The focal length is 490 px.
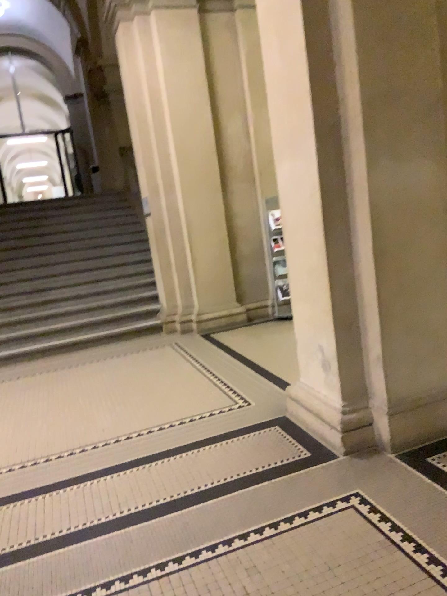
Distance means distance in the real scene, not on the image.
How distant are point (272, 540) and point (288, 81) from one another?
244 cm

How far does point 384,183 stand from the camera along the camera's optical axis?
2701 mm

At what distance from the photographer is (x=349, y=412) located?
296cm

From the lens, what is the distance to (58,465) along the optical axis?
3246mm

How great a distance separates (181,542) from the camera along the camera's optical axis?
7.54 feet

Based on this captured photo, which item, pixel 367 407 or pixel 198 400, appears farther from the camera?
pixel 198 400

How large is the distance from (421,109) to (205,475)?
240cm

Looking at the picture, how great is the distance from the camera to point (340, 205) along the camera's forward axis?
284cm

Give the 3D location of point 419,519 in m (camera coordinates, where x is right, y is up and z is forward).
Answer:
(0.89, -1.03, 2.25)

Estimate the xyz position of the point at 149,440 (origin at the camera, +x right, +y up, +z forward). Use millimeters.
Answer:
(-516, -1044, 3475)

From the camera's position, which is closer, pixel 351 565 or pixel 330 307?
pixel 351 565

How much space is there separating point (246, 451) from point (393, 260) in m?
1.46

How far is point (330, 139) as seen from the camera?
2779 millimetres

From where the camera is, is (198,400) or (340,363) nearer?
(340,363)

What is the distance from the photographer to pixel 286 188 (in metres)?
3.16

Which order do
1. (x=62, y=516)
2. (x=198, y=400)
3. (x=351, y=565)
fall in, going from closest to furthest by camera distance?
1. (x=351, y=565)
2. (x=62, y=516)
3. (x=198, y=400)

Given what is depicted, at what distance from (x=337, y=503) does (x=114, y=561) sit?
109 centimetres

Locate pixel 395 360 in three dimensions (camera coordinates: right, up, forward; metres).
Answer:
(1.01, -0.40, 2.87)

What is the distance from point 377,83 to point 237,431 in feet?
7.62

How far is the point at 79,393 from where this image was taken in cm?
462

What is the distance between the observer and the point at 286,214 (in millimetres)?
3219

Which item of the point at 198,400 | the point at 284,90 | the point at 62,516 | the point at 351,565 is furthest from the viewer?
the point at 198,400

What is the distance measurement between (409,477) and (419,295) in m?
1.00
